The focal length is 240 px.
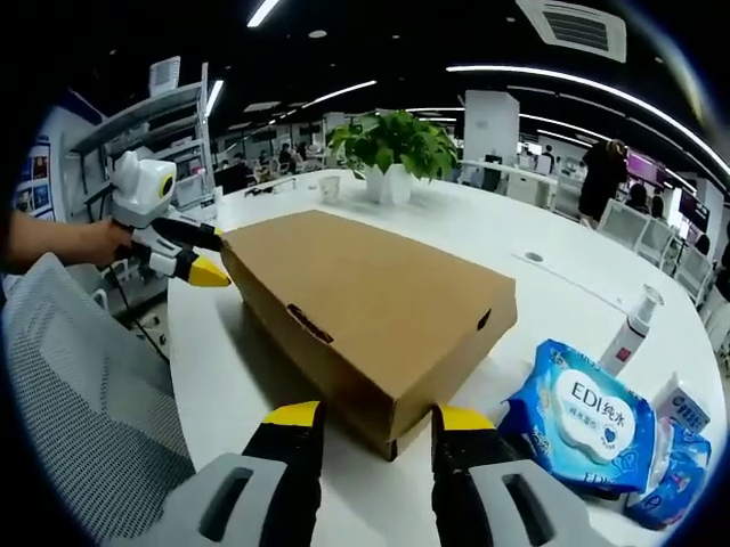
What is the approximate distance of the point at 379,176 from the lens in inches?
24.97

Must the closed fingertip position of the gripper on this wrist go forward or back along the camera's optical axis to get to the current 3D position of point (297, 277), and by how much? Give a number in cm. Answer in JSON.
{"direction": "forward", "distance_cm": 3.2}

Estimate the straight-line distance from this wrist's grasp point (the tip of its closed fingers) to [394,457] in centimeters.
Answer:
6.3

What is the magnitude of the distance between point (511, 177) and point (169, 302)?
10.866 feet

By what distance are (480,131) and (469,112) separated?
568mm

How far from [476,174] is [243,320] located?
195.91 inches

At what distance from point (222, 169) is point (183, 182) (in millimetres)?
751

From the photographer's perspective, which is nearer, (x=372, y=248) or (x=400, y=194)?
(x=372, y=248)

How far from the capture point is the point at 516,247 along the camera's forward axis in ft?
1.469

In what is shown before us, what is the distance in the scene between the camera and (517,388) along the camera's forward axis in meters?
0.191

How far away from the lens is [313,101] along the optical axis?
4.647m

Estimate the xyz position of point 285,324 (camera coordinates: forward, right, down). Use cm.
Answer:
(13.8, -5.5, 1.9)

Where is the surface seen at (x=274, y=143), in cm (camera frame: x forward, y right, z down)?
(517.9, -274.3, -405.2)

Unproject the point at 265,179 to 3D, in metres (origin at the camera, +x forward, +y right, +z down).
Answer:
(4.844, -2.629, -2.696)

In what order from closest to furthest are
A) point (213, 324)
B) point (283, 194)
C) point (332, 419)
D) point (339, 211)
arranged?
point (332, 419) → point (213, 324) → point (339, 211) → point (283, 194)

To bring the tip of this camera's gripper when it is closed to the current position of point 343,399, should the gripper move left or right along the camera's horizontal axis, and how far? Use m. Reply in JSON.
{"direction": "left", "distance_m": 0.028}

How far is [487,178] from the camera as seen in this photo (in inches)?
157.23

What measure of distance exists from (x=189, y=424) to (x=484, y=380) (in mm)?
289

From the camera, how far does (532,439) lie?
12.2cm

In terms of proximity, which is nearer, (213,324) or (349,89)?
(213,324)

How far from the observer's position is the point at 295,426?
8.3 centimetres

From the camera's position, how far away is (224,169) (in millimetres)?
2044

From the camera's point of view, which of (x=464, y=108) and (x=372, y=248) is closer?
(x=372, y=248)

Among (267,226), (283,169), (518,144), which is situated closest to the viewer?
(267,226)

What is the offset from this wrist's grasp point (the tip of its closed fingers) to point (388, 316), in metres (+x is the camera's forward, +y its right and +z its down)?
(0.001, -0.005, -0.043)

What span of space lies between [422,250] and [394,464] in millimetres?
171

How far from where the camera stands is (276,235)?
22.3cm
